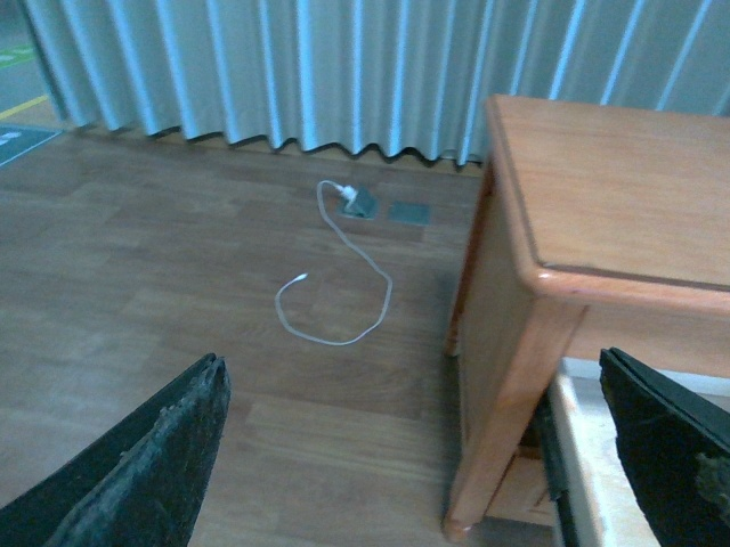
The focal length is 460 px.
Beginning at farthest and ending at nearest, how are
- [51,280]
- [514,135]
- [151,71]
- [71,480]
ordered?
[151,71], [51,280], [514,135], [71,480]

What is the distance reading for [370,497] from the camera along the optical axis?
0.70 meters

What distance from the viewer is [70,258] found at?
1.15 metres

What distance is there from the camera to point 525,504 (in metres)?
0.54

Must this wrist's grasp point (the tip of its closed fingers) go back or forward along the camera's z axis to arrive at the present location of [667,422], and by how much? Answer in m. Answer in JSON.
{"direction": "back", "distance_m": 0.024}

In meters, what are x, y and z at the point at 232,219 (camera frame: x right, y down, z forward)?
(-0.390, -0.179, 1.335)

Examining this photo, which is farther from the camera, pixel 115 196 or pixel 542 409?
pixel 115 196

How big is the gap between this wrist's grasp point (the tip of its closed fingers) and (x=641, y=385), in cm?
4.7

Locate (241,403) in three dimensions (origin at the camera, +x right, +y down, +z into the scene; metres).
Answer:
(-0.226, 0.226, 0.830)

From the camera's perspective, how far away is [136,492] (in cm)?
7.0

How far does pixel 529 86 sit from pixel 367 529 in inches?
56.01

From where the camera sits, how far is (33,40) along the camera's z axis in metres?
1.56

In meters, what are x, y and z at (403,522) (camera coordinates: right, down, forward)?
(0.057, 0.359, 0.671)

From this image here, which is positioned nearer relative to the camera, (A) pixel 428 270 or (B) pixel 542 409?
(B) pixel 542 409

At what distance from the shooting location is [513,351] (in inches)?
15.15

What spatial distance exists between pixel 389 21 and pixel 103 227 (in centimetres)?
106.3

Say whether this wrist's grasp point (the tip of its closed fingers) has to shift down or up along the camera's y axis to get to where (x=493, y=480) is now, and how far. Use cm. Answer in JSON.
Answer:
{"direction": "down", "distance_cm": 20.7}

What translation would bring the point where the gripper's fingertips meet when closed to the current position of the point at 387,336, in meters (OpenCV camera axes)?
(0.039, 0.100, 0.881)

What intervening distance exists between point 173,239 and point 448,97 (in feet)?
3.35

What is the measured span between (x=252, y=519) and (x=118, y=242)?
87.1 cm

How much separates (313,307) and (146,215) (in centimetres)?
64.7

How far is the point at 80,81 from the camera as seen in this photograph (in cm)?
168.0

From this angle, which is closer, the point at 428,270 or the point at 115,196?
the point at 428,270

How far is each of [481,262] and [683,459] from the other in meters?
0.61

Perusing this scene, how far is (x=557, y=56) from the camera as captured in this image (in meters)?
1.40

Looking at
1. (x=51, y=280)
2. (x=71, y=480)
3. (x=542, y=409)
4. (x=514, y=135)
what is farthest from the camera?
(x=51, y=280)

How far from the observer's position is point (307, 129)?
5.417ft
